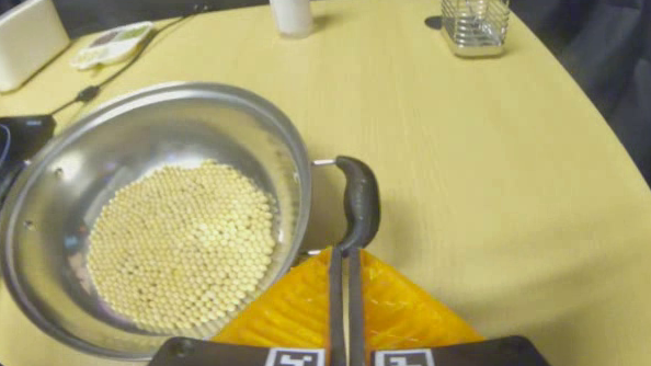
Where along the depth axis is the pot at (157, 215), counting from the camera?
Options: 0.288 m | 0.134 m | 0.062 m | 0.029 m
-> 0.288 m
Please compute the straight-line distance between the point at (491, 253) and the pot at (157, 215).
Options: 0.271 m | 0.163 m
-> 0.271 m
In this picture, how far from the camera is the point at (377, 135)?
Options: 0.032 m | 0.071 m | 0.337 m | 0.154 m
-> 0.337 m
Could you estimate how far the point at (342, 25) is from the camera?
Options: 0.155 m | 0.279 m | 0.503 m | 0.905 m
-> 0.503 m
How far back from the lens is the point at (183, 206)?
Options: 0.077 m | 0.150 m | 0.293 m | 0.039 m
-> 0.293 m
